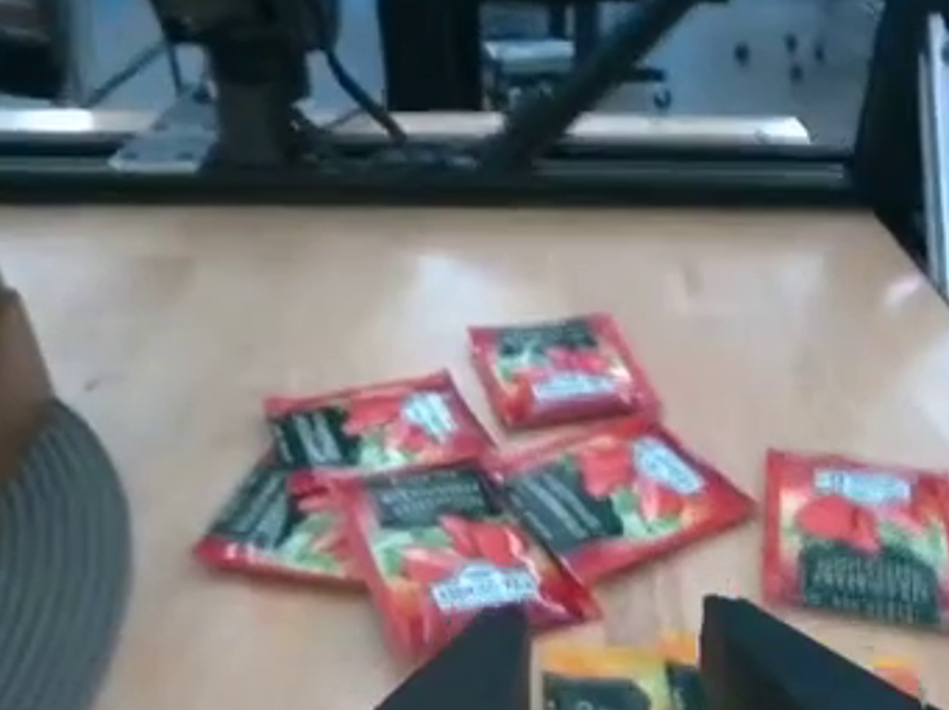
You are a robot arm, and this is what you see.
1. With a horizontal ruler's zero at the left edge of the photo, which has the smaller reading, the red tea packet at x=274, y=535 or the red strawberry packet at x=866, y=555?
the red tea packet
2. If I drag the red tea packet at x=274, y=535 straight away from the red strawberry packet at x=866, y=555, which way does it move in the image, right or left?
left
